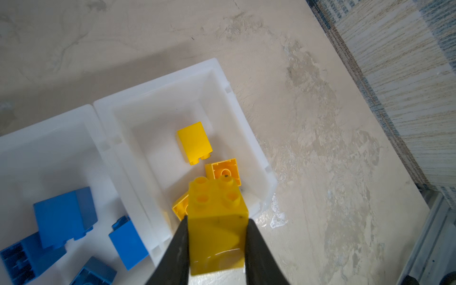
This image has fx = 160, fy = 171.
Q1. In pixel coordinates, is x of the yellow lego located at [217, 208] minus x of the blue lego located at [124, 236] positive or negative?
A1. positive

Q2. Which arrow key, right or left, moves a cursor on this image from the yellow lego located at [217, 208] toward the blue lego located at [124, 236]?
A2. left

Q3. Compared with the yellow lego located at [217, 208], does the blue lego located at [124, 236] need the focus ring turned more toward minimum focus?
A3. no

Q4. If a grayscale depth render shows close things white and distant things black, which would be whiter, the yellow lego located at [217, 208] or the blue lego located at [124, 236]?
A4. the yellow lego

